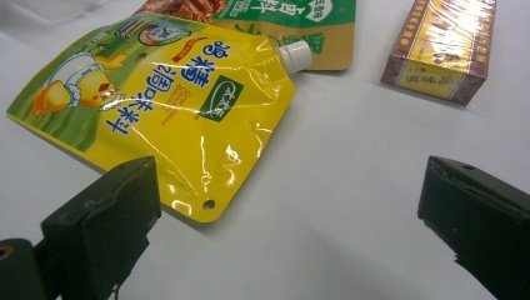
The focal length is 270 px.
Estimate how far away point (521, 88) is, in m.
0.193
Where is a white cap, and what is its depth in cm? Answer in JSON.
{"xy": [295, 53], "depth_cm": 19.7}
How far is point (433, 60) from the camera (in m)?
0.178
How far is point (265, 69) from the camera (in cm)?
19.1
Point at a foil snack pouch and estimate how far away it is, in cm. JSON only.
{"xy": [168, 88], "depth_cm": 18.7}
